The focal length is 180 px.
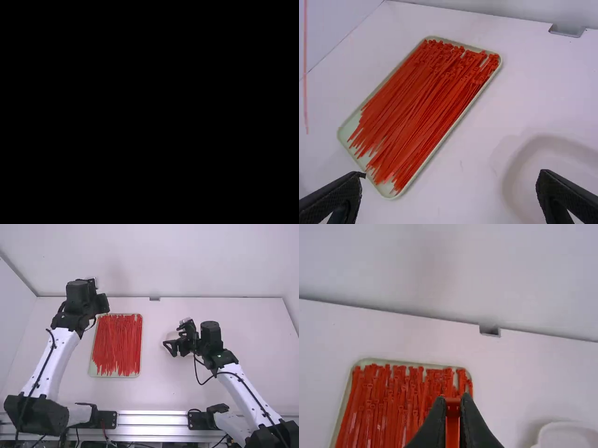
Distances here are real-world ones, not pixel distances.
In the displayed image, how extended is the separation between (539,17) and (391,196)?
1.699ft

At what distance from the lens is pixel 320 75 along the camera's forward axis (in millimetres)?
646

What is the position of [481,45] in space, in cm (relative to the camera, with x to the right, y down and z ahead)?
(8.0, -17.3, 45.6)

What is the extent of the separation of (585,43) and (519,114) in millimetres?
202

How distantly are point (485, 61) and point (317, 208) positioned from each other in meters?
0.39

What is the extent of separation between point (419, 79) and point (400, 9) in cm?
42.3

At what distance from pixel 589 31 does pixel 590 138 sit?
24.0 cm

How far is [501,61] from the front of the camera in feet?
1.28

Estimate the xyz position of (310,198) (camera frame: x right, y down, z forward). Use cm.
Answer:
(-5.1, 3.1, 6.6)

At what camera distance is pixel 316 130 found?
1.644 feet

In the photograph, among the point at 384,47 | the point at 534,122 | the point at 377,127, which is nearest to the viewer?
the point at 534,122

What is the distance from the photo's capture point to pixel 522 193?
0.872ft

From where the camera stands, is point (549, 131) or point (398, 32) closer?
point (549, 131)

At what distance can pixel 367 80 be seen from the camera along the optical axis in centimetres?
53.7

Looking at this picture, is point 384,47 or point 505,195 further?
point 384,47

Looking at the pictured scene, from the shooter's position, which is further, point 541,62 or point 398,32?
point 398,32

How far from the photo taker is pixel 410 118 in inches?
15.65

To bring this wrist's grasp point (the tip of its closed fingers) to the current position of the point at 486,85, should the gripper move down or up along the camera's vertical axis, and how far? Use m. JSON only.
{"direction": "up", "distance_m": 0.095}

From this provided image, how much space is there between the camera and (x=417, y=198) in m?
0.32

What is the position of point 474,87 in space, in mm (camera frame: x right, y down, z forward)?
(52, -54, 372)

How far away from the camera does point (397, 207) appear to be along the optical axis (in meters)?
0.32

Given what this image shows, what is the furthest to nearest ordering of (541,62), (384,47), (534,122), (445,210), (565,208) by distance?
1. (384,47)
2. (541,62)
3. (534,122)
4. (445,210)
5. (565,208)

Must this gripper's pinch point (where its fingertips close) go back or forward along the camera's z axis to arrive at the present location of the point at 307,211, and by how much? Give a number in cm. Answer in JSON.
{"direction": "back", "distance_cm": 3.4}

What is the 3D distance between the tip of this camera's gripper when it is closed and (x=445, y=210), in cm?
23.1

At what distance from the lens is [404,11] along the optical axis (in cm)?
68.6

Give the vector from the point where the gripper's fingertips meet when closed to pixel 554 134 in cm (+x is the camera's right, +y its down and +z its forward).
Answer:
(14.9, -0.6, 16.4)

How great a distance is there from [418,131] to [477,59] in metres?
0.21
